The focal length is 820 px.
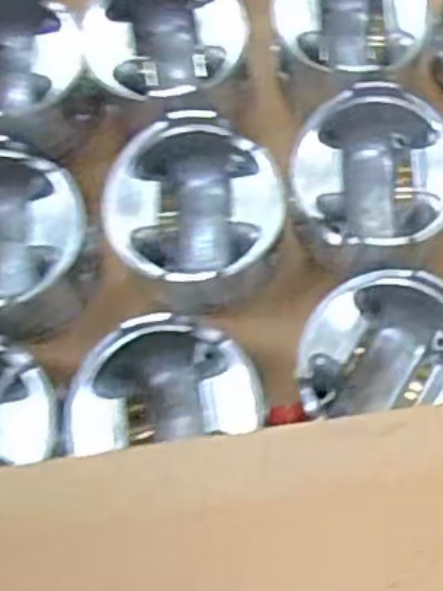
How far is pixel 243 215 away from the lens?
1.725 feet

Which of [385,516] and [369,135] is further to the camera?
[369,135]

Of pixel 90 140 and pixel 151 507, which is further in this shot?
pixel 90 140

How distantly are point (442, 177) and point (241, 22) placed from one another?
6.82 inches

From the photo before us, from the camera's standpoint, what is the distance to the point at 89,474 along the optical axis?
0.466 metres

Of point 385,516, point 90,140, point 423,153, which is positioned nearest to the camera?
point 385,516

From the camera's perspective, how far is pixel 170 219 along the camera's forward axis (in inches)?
22.21

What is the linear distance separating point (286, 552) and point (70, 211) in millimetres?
246

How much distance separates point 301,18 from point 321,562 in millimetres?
353

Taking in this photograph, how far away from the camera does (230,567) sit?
0.463 meters

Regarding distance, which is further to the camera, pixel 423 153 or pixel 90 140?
pixel 90 140

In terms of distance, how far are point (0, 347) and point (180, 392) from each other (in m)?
0.114

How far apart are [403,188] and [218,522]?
9.94 inches

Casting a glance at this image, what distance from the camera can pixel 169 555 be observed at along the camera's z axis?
0.464m

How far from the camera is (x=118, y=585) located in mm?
468

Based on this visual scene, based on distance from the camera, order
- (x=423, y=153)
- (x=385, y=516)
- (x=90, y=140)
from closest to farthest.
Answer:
(x=385, y=516) → (x=423, y=153) → (x=90, y=140)

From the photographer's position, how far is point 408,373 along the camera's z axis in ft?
1.776

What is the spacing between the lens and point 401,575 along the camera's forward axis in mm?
452

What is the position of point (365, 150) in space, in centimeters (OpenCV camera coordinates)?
(10.3, -10.4, 56.9)

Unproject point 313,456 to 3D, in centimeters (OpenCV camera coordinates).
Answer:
(5.2, 8.9, 46.3)

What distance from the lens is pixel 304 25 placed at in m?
0.556

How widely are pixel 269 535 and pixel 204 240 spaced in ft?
0.664

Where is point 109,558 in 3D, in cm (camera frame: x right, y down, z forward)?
(-5.8, 13.9, 46.7)
